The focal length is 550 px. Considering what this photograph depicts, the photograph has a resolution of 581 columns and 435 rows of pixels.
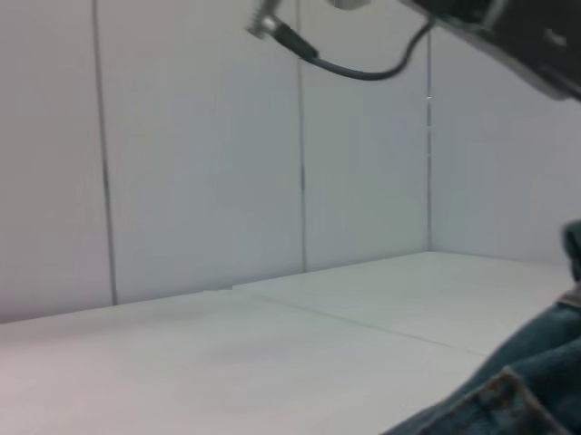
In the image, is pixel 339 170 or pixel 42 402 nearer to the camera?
pixel 42 402

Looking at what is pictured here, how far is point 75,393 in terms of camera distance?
50.7 centimetres

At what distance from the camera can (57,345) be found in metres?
0.656

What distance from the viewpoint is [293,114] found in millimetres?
1054

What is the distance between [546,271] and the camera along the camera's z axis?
3.503 ft

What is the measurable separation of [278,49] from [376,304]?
50.6 centimetres

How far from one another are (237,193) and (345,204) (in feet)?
0.876

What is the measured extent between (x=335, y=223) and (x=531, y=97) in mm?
468

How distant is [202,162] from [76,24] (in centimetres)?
28.1

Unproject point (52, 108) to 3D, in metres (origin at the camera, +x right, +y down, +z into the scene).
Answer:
(-0.348, -0.158, 0.793)

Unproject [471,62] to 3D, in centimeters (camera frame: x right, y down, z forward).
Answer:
(38.2, -34.2, 120.5)

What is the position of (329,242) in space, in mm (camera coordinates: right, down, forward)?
(71, 49, 1136)

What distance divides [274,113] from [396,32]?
371mm

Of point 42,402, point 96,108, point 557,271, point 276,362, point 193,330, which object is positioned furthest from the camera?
point 557,271

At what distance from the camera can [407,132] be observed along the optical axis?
1.252 meters

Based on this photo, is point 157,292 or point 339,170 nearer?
point 157,292

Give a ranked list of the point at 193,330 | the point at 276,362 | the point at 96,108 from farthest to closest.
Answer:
the point at 96,108 → the point at 193,330 → the point at 276,362

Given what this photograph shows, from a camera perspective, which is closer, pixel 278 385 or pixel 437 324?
pixel 278 385

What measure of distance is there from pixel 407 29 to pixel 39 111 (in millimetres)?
789

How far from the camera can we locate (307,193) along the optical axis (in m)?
1.089

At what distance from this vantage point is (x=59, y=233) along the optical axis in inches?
31.90

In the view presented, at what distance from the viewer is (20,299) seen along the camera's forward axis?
786mm

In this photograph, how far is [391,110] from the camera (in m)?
1.218
